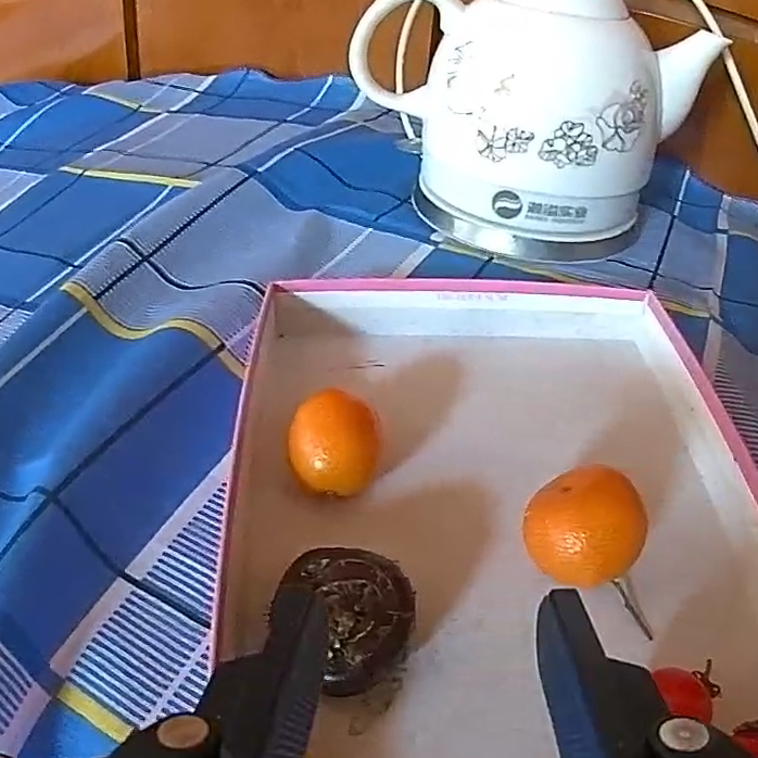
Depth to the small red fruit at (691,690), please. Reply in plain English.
Roughly 17.0 cm.
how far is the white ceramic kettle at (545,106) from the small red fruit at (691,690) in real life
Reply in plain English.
Around 29.4 cm, point to point.
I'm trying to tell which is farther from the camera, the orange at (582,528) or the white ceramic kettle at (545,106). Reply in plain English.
The white ceramic kettle, by depth.
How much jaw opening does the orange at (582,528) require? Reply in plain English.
It's about 4.0 cm across.
